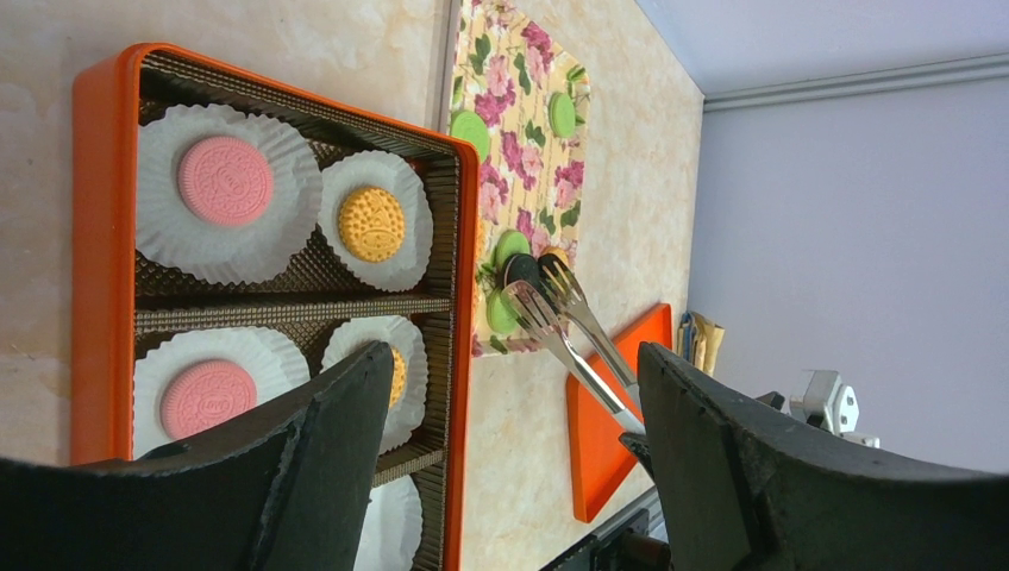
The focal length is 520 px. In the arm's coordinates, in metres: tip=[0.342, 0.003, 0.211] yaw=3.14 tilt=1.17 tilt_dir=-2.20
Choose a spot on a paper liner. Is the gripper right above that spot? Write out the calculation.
Paper liner: at (232, 255)
Spot straight below the gripper: (247, 321)
Offset right in the picture ≈ 0.009 m (as if seen from straight overhead; perspective puts the point's pixel left of the landing spot)
Offset up in the picture ≈ 0.031 m
Picture right, in the arm's axes = (cos(yaw), sin(yaw)) = (cos(3.14), sin(3.14)) = (-1.000, 0.002)
Picture up, in the arm's axes = (-sin(yaw), cos(yaw)) = (-0.002, -1.000)
Move = offset right · picture right + offset up · picture up = 0.009 · (-1.000, 0.002) + 0.031 · (-0.002, -1.000) = (-0.009, -0.031) m
Target = tip + move = (0.342, 0.003) + (-0.009, -0.031) = (0.333, -0.028) m
Length of the move = √((-0.009)² + (-0.031)²) = 0.032 m
Lined up (within 0.02 m)? 0.032 ≥ 0.02, so no
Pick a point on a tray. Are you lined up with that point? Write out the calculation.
Tray: at (165, 302)
Spot straight below the gripper: (247, 321)
Offset right in the picture ≈ -0.027 m
Offset up in the picture ≈ 0.009 m
Picture right, in the arm's axes = (cos(yaw), sin(yaw)) = (cos(3.14), sin(3.14)) = (-1.000, 0.002)
Picture up, in the arm's axes = (-sin(yaw), cos(yaw)) = (-0.002, -1.000)
Move = offset right · picture right + offset up · picture up = -0.027 · (-1.000, 0.002) + 0.009 · (-0.002, -1.000) = (0.027, -0.009) m
Target = tip + move = (0.342, 0.003) + (0.027, -0.009) = (0.369, -0.006) m
Length of the move = √(0.027² + (-0.009)²) = 0.028 m
Lined up (within 0.02 m)? 0.028 ≥ 0.02, so no
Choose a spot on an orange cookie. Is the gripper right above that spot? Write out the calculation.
Orange cookie: at (373, 223)
Spot straight below the gripper: (247, 321)
Offset right in the picture ≈ 0.093 m
Offset up in the picture ≈ 0.054 m
Picture right, in the arm's axes = (cos(yaw), sin(yaw)) = (cos(3.14), sin(3.14)) = (-1.000, 0.002)
Picture up, in the arm's axes = (-sin(yaw), cos(yaw)) = (-0.002, -1.000)
Move = offset right · picture right + offset up · picture up = 0.093 · (-1.000, 0.002) + 0.054 · (-0.002, -1.000) = (-0.093, -0.054) m
Target = tip + move = (0.342, 0.003) + (-0.093, -0.054) = (0.249, -0.051) m
Length of the move = √((-0.093)² + (-0.054)²) = 0.108 m
Lined up (within 0.02 m)? 0.108 ≥ 0.02, so no
